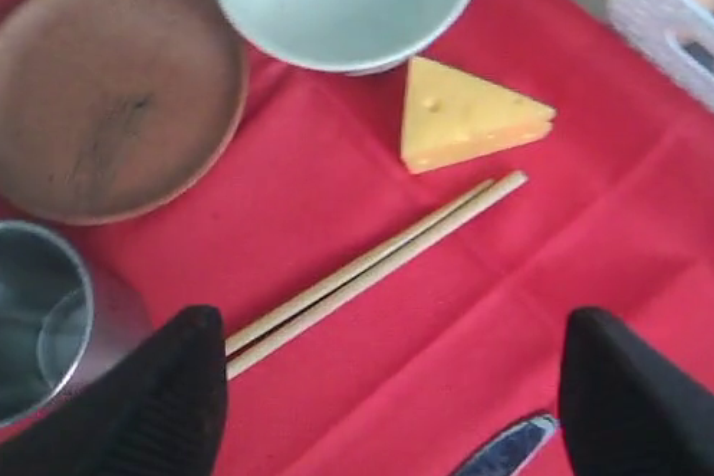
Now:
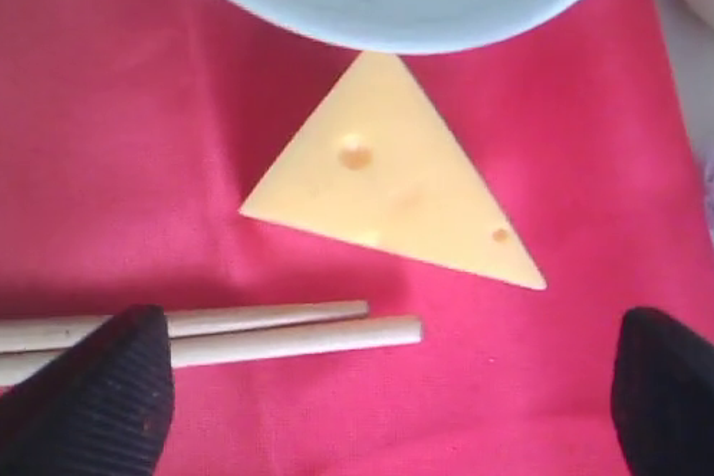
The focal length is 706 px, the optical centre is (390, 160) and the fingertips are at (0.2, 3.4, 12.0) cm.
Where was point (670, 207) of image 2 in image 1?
[597, 45]
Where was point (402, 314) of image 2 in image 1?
[510, 172]
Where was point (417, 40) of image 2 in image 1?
[422, 36]
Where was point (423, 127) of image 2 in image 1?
[453, 77]
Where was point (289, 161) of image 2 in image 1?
[407, 126]
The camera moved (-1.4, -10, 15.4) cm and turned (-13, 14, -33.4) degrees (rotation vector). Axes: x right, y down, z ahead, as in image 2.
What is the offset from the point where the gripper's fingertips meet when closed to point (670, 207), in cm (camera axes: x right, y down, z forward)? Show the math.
In image 1: (597, 45)
Lens distortion: small
With the camera's turn undone = (597, 45) rotated by (13, -14, 33.4) degrees = (507, -22)
Disparity in y = -22 - 207 = -229 px
Pixels from centre = -22 - 160 = -182 px
Depth = (focal length · move down - pixels from centre · move ahead) / disparity = (706 · (-10) - (-182) · 15.4) / (-229) = (-7060 - (-2802.8)) / (-229) = -4257.2 / (-229) = 18.6 cm
Right of the camera = (x - centre x) · depth / focal length = (670 - 390) · 18.6 / 706 = 7.4 cm
Down from the camera = (y - centre y) · depth / focal length = (207 - 160) · 18.6 / 706 = 1.2 cm
Offset = (right, down, depth) - fingertips = (7.4, 1.2, 18.6) - (0.2, 3.4, 12.0) = (7.2, -2.2, 6.6) cm
If I closed now, would that point be between the fingertips? no
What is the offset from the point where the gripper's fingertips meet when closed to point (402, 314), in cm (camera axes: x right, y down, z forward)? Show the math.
In image 1: (510, 172)
Lens distortion: small
With the camera's turn undone = (510, 172) rotated by (13, -14, 33.4) degrees = (365, 34)
Disparity in y = 34 - 314 = -280 px
Pixels from centre = 34 - 160 = -126 px
Depth = (focal length · move down - pixels from centre · move ahead) / disparity = (706 · (-10) - (-126) · 15.4) / (-280) = (-7060 - (-1940.4)) / (-280) = -5119.6 / (-280) = 18.3 cm
Right of the camera = (x - centre x) · depth / focal length = (402 - 390) · 18.3 / 706 = 0.3 cm
Down from the camera = (y - centre y) · depth / focal length = (314 - 160) · 18.3 / 706 = 4.0 cm
Offset = (right, down, depth) - fingertips = (0.3, 4.0, 18.3) - (0.2, 3.4, 12.0) = (0.1, 0.6, 6.3) cm
If I closed now, would that point be between the fingertips? no
